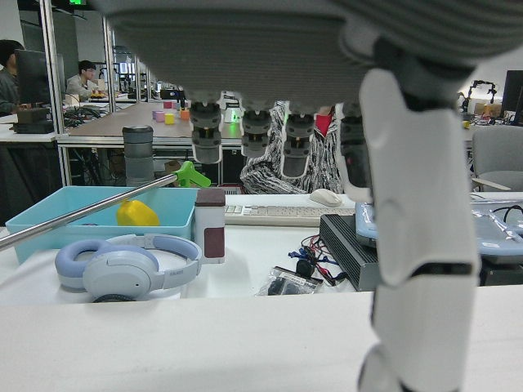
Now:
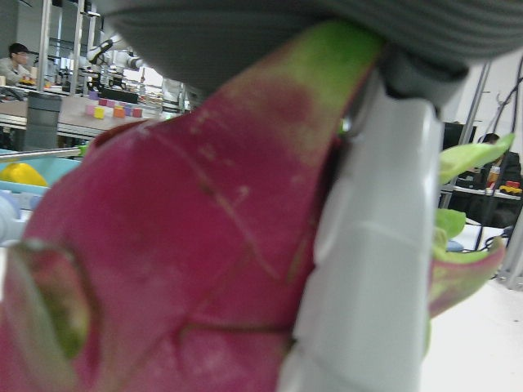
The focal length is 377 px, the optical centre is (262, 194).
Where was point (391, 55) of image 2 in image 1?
moved
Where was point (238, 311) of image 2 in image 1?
out of view
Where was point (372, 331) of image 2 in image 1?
out of view
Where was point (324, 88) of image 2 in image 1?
out of view
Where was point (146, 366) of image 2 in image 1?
out of view
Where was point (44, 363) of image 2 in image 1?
out of view
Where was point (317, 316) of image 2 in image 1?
out of view
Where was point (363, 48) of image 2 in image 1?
out of view
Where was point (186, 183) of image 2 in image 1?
out of view
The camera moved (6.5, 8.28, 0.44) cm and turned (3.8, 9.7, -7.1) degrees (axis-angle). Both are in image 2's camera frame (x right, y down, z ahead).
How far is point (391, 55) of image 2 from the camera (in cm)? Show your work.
Match in image 1: it moved, so can't triangulate
Estimated depth ≈ 7.5 cm
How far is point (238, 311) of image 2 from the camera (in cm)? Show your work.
Match in image 1: out of view, so can't triangulate
Estimated depth ≈ 7.4 cm
